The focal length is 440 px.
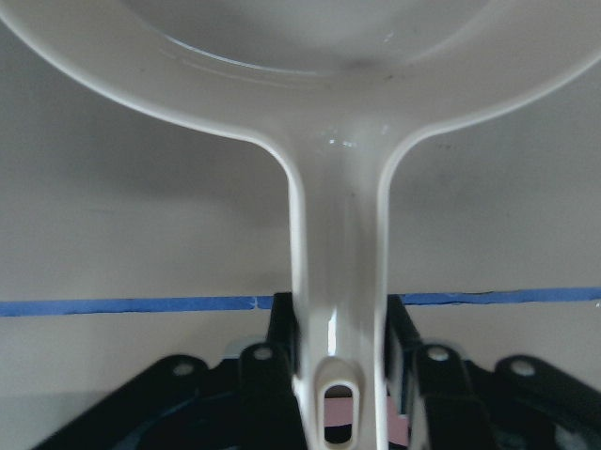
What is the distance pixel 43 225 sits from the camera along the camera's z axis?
20.1cm

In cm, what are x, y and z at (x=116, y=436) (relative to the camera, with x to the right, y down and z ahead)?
(-3.5, 4.0, 8.2)

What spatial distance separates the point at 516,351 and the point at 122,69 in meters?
0.261

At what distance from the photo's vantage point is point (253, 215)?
21.0 cm

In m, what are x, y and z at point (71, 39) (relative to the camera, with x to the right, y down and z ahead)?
(-0.069, -0.056, 0.131)

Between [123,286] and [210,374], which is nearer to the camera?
[210,374]

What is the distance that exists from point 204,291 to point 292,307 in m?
0.093

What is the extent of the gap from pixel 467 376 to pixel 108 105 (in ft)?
0.550

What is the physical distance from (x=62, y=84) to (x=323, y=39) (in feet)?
0.352

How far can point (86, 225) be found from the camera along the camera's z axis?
203mm

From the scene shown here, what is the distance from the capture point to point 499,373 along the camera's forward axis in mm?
101

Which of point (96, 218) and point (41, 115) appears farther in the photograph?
point (96, 218)

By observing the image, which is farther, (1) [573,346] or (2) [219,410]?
(1) [573,346]

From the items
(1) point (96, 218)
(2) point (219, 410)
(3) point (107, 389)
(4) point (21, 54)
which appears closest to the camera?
(2) point (219, 410)

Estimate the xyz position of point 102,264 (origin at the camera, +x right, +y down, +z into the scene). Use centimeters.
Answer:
(-9.6, 1.9, 21.2)

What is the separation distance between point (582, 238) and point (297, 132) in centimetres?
18.5

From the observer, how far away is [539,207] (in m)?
0.226

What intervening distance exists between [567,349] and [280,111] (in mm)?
241

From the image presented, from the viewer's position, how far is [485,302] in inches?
9.72

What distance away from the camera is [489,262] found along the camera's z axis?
0.237 meters

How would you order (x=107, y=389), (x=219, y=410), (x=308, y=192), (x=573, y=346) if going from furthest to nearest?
(x=573, y=346) > (x=107, y=389) > (x=308, y=192) > (x=219, y=410)

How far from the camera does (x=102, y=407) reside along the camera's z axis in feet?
0.292

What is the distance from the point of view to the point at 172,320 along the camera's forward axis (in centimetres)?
23.0
